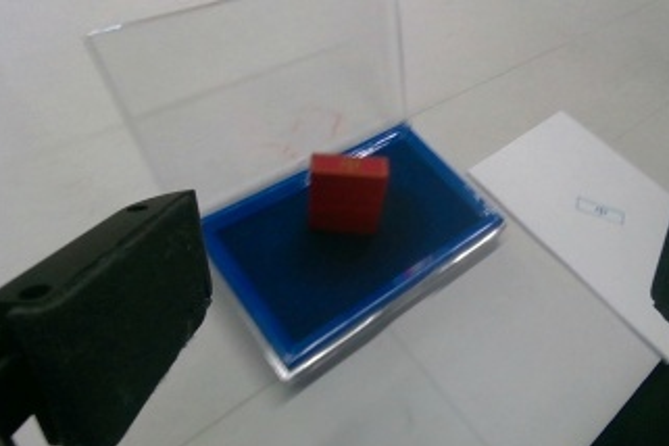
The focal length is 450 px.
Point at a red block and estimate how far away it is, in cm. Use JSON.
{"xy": [349, 180], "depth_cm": 19.1}
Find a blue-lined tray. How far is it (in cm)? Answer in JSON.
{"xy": [315, 282], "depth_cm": 20.3}
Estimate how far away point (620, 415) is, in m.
0.211
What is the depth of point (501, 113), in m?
0.308
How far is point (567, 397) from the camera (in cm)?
21.0
